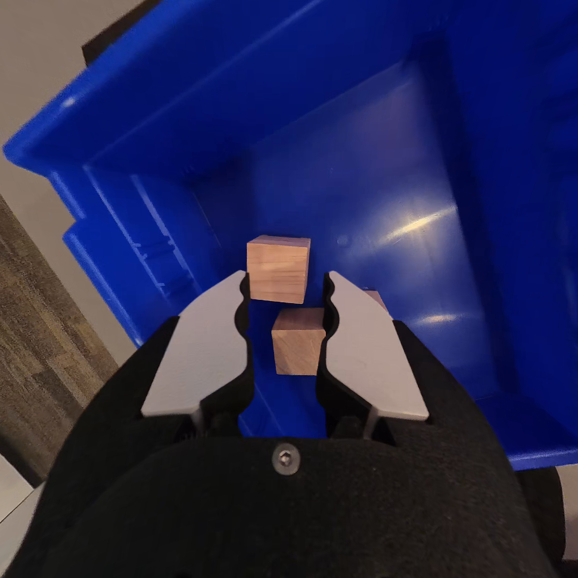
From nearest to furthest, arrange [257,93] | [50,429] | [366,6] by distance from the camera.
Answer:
[366,6] → [257,93] → [50,429]

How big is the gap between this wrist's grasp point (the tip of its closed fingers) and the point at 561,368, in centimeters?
18.1

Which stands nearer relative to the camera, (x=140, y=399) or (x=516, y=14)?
(x=140, y=399)

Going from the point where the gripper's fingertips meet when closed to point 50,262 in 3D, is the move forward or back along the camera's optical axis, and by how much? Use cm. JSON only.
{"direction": "forward", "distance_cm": 8.2}

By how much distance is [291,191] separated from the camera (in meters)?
0.177

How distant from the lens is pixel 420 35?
129 millimetres

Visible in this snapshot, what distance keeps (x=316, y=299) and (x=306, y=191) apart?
84 millimetres

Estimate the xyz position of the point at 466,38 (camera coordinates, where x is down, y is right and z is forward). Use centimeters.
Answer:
(-13.0, 9.2, 12.6)

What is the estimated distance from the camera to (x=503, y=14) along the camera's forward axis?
0.344ft

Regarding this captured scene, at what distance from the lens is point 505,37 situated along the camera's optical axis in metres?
0.108

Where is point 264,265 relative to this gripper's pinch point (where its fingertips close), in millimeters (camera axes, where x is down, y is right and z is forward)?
(-7, -15, 12)

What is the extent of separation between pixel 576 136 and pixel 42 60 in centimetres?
31.6

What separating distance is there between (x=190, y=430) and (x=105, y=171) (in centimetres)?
13.1

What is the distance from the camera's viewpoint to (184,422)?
60 mm

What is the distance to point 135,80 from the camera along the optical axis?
0.084 metres

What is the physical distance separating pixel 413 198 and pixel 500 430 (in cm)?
18.8

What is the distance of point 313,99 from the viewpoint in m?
0.146

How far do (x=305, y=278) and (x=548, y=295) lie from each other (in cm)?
14.1

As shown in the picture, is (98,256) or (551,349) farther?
(551,349)

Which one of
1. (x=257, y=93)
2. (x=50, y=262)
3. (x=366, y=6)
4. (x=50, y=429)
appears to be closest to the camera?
(x=366, y=6)

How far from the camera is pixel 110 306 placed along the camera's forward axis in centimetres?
10.8

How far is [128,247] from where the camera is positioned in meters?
0.122

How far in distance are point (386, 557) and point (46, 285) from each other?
160.5cm

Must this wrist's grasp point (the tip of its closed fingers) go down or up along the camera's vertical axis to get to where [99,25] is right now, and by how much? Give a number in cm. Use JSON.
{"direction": "up", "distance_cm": 16.6}

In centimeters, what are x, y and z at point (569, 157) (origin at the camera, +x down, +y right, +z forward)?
(-5.6, 12.0, 10.4)

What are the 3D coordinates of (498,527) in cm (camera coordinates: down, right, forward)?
(4.4, 3.8, 4.4)

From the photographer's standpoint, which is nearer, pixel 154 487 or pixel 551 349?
pixel 154 487
